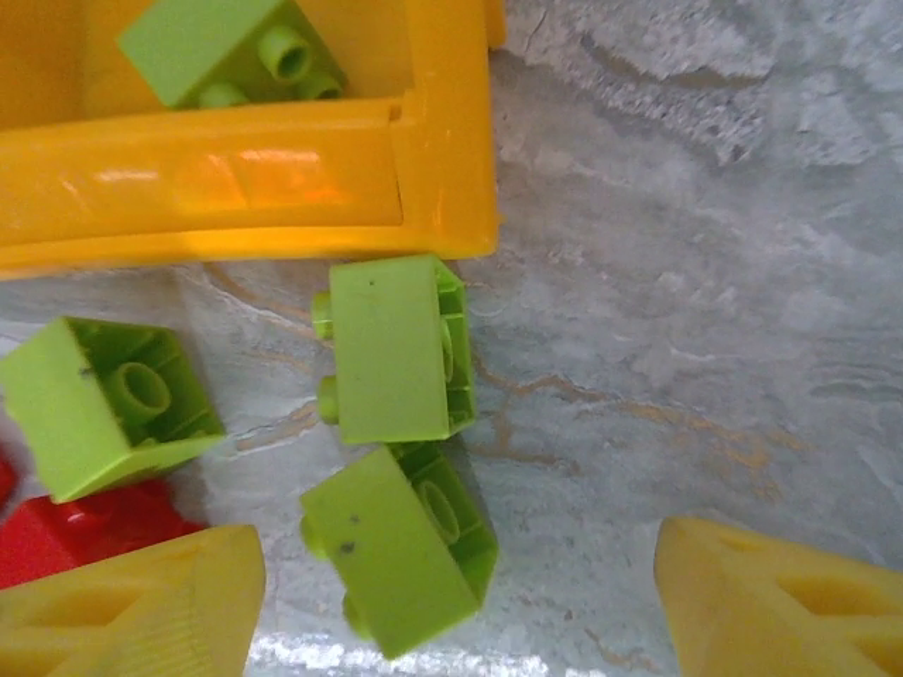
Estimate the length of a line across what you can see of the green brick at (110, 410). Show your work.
True size ≈ 3.7 cm
Edges: (63, 317), (144, 477)
Size in the image = √((144 - 63)² + (477 - 317)²) = 179 px
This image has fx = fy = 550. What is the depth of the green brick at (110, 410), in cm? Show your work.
Depth = focal length · true size / size in the image = 550 · 3.7 / 179 = 11.4 cm
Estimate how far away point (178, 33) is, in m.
0.10
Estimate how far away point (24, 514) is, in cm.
10.6
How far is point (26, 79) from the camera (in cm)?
12.5
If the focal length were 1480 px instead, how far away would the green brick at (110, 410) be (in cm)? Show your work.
Depth = focal length · true size / size in the image = 1480 · 3.7 / 179 = 30.6 cm
